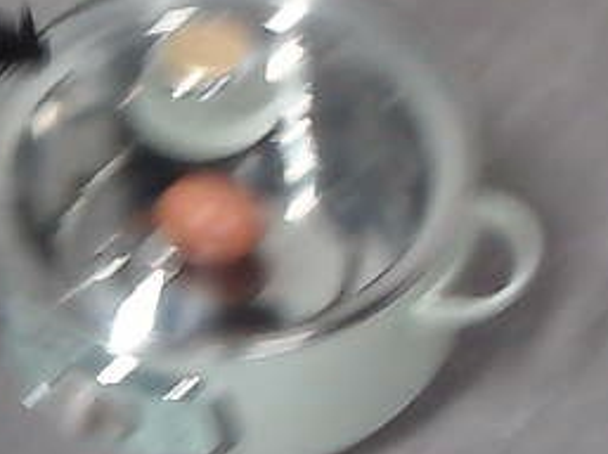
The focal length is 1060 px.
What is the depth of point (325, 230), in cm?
61.9
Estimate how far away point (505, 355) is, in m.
0.589
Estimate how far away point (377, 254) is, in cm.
59.0
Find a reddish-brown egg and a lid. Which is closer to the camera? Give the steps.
Reddish-brown egg: pixel (209, 213), depth ≈ 52.9 cm
Lid: pixel (188, 143), depth ≈ 46.3 cm
Depths: 46.3 < 52.9
Closer: lid
